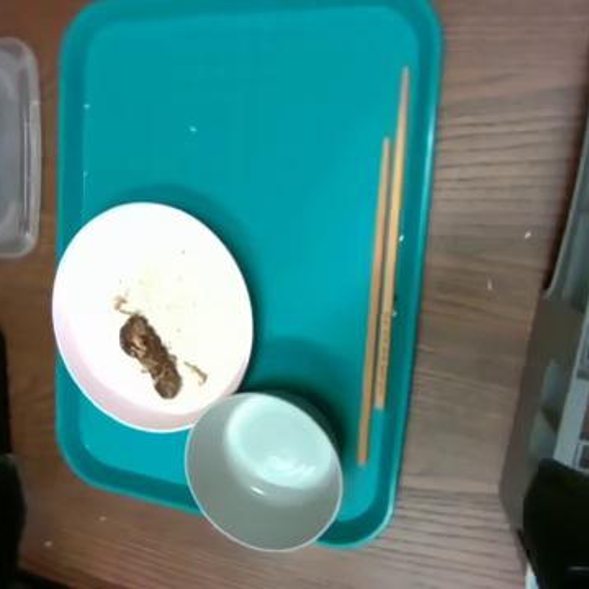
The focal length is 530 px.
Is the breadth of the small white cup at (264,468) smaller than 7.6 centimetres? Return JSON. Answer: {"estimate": false}
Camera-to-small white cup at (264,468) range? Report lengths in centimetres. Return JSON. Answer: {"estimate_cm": 42.7}
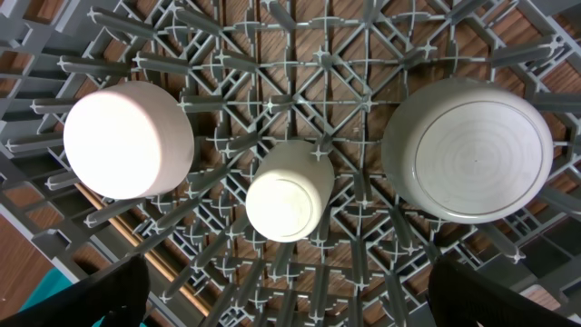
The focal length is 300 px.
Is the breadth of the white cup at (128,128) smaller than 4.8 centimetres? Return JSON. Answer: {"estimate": false}
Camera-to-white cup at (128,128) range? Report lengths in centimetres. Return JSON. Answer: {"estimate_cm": 25.3}
